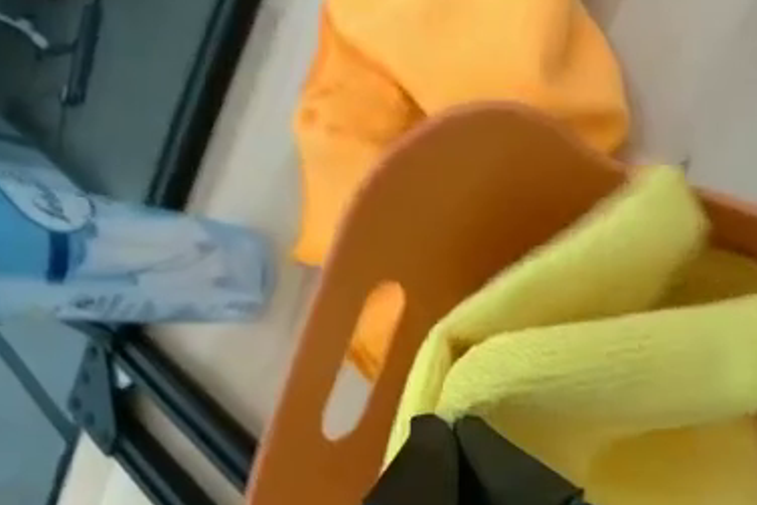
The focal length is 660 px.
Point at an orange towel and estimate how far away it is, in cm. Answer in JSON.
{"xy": [439, 39], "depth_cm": 25.2}
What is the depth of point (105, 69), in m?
1.889
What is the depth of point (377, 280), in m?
0.219
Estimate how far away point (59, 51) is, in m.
2.016
